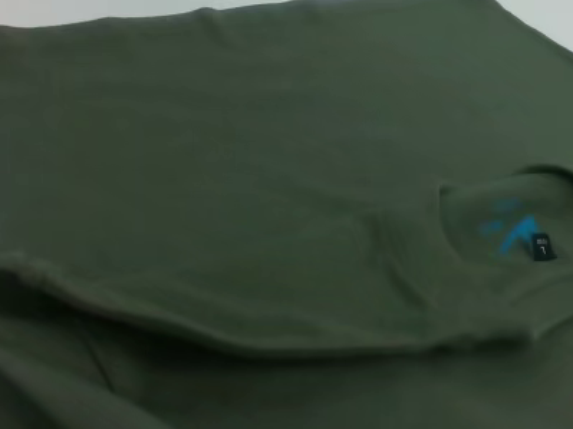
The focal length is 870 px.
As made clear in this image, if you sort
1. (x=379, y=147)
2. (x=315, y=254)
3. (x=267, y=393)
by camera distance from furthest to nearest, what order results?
(x=379, y=147)
(x=315, y=254)
(x=267, y=393)

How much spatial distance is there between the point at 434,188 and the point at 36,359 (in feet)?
0.745

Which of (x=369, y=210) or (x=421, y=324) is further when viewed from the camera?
(x=369, y=210)

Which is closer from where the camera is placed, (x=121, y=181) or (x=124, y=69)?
(x=121, y=181)

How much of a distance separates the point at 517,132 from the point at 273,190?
178 millimetres

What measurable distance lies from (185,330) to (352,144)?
0.598ft

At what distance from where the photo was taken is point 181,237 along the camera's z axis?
1.190 feet

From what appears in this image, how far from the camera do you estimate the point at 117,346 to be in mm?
305

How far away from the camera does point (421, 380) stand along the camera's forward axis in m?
0.328

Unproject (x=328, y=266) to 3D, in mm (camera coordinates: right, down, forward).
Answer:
(18, 22, 369)

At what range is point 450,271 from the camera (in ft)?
1.266

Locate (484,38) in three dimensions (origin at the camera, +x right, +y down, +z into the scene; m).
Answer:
(0.138, -0.123, 0.617)

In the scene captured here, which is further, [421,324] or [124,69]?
[124,69]

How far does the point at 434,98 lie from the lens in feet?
1.720

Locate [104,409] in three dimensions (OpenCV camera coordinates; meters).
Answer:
(-0.058, 0.062, 0.277)

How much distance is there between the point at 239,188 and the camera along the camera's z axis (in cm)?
40.2

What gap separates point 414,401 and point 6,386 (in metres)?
0.142

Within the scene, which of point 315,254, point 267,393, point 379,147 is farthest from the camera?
point 379,147

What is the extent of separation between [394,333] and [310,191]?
0.313 feet

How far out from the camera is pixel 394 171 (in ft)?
1.466

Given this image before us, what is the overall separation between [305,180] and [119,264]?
0.116 meters

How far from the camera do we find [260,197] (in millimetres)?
400

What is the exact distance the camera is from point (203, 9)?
1.789ft
